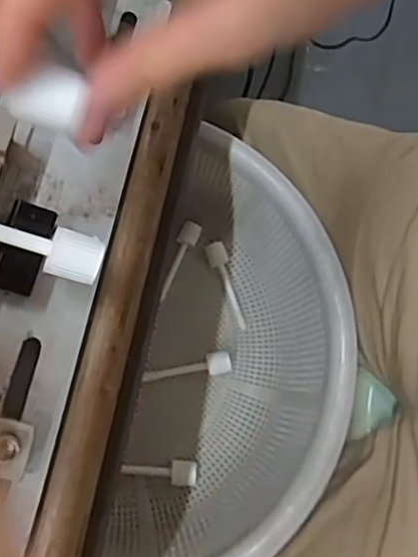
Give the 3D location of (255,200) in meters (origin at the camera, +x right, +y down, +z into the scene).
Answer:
(0.038, -0.067, 0.508)

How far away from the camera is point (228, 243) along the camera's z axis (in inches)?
22.68

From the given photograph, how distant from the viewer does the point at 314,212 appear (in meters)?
0.474

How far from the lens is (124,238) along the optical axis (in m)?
0.281

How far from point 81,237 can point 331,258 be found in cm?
27.8

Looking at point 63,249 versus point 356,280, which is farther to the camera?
point 356,280

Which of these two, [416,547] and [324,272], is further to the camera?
[324,272]

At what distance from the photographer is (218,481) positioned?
21.06 inches

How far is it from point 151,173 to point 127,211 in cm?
2.3

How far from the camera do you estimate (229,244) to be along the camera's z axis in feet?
1.890

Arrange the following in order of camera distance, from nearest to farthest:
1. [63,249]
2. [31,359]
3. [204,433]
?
[63,249], [31,359], [204,433]

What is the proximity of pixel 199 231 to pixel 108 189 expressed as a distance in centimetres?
30.3

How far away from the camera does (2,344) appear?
25.1 centimetres

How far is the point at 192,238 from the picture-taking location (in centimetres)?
57.8

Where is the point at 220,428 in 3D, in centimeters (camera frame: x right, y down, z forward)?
(0.7, 12.5, 55.4)

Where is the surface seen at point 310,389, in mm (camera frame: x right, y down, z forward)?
(77, 82, 498)

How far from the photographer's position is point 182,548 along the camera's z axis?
1.546ft

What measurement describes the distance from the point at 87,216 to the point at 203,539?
290 mm

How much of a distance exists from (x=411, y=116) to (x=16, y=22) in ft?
3.833

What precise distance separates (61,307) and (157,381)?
302 mm

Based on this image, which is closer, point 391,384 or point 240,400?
point 391,384

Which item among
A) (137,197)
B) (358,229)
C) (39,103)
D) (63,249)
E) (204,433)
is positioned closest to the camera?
(39,103)

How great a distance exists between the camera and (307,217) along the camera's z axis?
0.476 m
